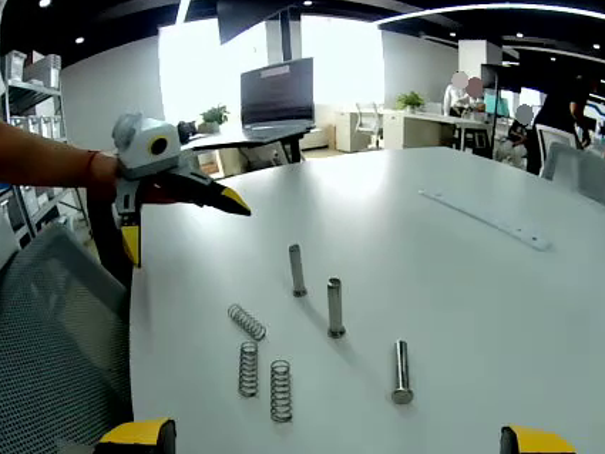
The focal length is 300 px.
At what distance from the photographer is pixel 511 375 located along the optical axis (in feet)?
0.624

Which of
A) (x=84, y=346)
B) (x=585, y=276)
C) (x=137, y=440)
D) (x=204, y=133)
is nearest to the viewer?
(x=137, y=440)

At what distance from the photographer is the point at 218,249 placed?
45.0cm

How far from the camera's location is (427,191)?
624 millimetres

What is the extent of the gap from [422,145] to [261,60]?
103.12 inches

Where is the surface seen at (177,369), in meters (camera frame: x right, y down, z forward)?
(-0.120, 0.126, 0.240)

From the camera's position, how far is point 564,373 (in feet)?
0.569

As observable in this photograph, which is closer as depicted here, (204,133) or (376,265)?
(376,265)

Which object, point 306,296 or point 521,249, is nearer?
point 306,296

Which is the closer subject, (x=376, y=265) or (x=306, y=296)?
(x=306, y=296)

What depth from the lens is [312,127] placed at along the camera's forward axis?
0.958 meters

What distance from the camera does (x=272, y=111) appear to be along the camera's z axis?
1.051m

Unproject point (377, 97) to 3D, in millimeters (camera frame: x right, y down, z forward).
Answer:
(1246, -2324, 4855)

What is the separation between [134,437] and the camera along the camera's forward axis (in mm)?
70

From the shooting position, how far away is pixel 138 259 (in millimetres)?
282

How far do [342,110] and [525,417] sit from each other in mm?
5006

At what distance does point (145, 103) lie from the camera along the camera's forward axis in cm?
349.6

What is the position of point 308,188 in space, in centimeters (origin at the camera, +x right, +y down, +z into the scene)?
(1.2, -8.7, 67.6)

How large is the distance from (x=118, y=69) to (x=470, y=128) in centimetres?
492.2

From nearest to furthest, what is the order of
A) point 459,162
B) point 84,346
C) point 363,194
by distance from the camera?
point 84,346, point 363,194, point 459,162

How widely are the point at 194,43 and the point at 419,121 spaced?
3.315 m

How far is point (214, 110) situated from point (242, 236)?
306.1 cm

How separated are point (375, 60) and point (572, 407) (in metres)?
5.538
